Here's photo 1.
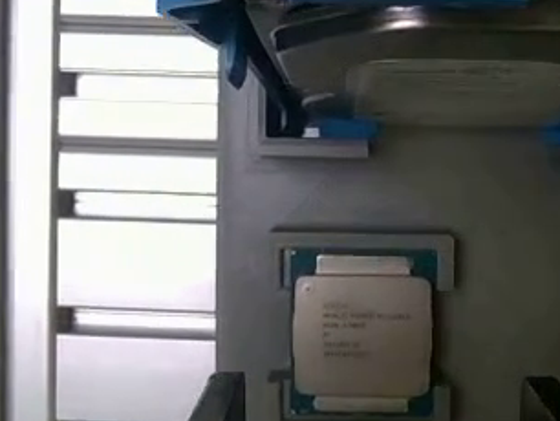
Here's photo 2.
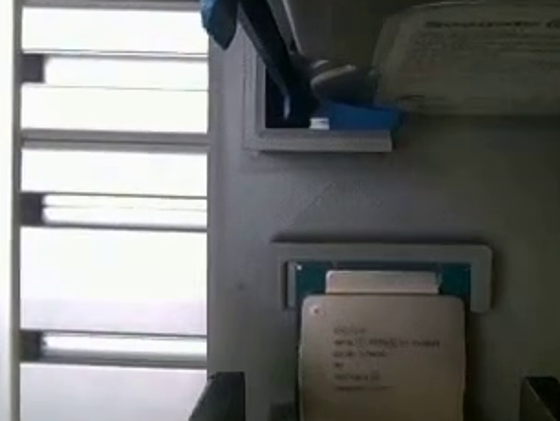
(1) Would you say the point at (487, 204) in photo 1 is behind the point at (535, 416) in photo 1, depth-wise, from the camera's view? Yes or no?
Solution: yes
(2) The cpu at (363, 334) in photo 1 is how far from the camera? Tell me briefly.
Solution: Looks like 22.1 cm.
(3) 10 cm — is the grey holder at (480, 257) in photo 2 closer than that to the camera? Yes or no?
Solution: no
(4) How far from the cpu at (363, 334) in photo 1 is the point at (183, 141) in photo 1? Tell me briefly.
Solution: Around 8.6 cm, point to point.
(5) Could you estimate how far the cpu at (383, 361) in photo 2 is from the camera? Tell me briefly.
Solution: Roughly 18.4 cm.
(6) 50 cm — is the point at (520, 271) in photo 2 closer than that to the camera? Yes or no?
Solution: yes
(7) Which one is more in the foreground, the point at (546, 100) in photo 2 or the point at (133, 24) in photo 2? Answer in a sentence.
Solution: It looks like the point at (546, 100) in photo 2 is nearer.
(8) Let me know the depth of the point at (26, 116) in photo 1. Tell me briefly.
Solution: Roughly 24.7 cm.
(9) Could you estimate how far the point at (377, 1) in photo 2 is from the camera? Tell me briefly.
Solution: 7.0 cm.
